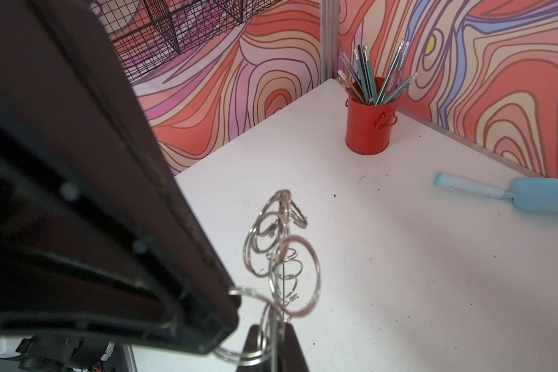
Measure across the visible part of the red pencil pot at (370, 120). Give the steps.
Physical size ≈ 8.4 cm
Opposite edges: (347, 125), (391, 127)
Apparent size = √((391 − 347)² + (127 − 125)²) = 44 px
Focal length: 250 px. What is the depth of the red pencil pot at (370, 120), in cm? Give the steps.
Depth = focal length × physical size ÷ apparent size = 250 × 8.4 ÷ 44 = 47.7 cm
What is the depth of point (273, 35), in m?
0.63
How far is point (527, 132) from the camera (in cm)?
45.4
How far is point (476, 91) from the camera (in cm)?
49.0
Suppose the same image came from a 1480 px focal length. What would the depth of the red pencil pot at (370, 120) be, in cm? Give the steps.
Depth = focal length × physical size ÷ apparent size = 1480 × 8.4 ÷ 44 = 282.5 cm
